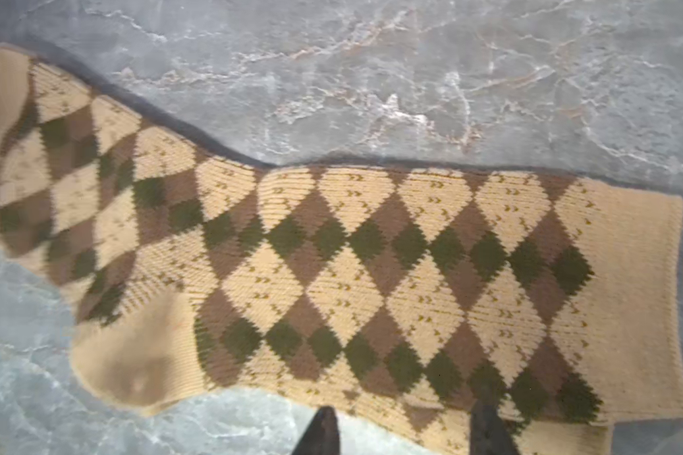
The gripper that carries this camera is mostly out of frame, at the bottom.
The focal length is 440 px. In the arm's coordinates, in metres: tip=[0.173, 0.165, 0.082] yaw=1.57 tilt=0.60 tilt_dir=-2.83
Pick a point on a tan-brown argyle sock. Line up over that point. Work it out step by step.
Tan-brown argyle sock: at (394, 297)
Spot straight below the gripper: (440, 354)
Gap right in the image ≈ -0.017 m
Gap up in the image ≈ 0.019 m
Image right, in the arm's axes = (cos(yaw), sin(yaw)) = (cos(1.57), sin(1.57)) = (0.001, 1.000)
Image up, in the arm's axes = (-sin(yaw), cos(yaw)) = (-1.000, 0.001)
Move = gap right * image right + gap up * image up = -0.017 * (0.001, 1.000) + 0.019 * (-1.000, 0.001) = (-0.019, -0.017) m
New position = tip + move = (0.173, 0.165) + (-0.019, -0.017) = (0.154, 0.148) m
Length of the move = sqrt((-0.019)^2 + (-0.017)^2) = 0.025 m
Lined up to begin with (within 0.02 m)? 0.025 >= 0.02, so no
